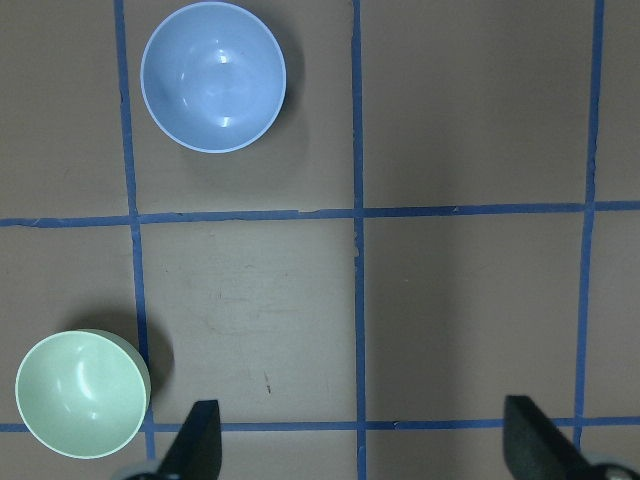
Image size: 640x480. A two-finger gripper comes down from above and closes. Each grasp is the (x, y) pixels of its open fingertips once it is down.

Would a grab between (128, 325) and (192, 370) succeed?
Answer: No

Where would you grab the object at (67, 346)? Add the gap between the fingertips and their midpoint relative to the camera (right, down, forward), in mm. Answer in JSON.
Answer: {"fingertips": [[94, 379], [158, 421]], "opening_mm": 83, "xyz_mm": [-212, 172, 501]}

